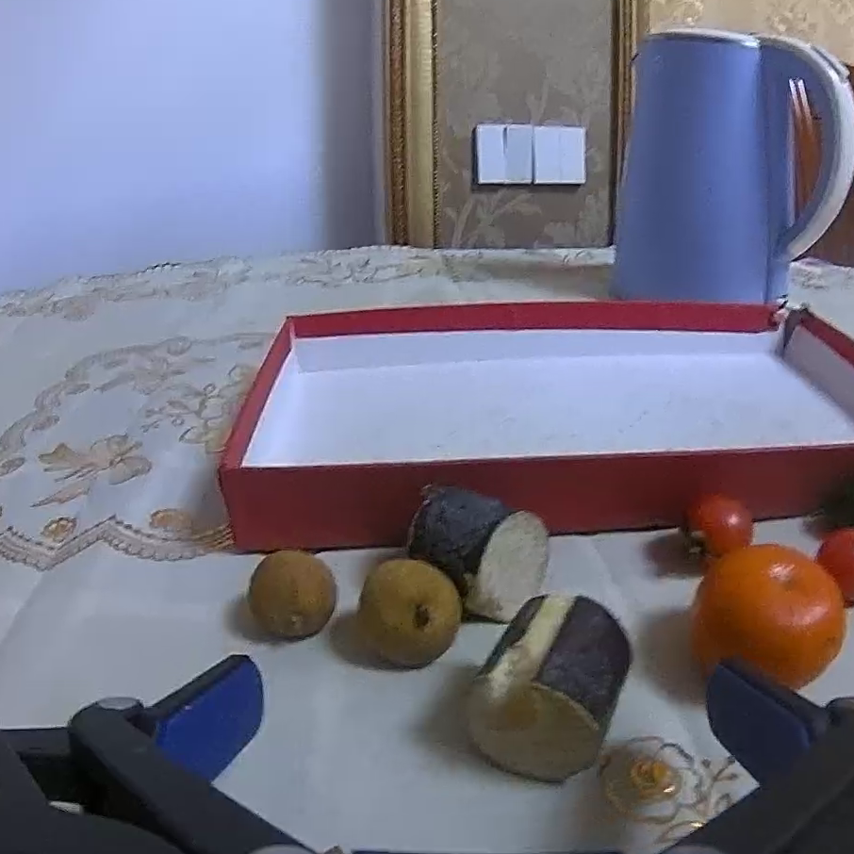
<question>Is the red box nearer the camera than the brown round fruit at <291, 591>, or is it the reverse?</question>
<answer>The brown round fruit.</answer>
<question>Is the width of the brown round fruit at <291, 591> above 1.8 inches?</question>
<answer>No.</answer>
<question>The brown round fruit at <291, 591> to the red box at <595, 416>, how far, in inches? Round it.</question>
<answer>8 inches.</answer>
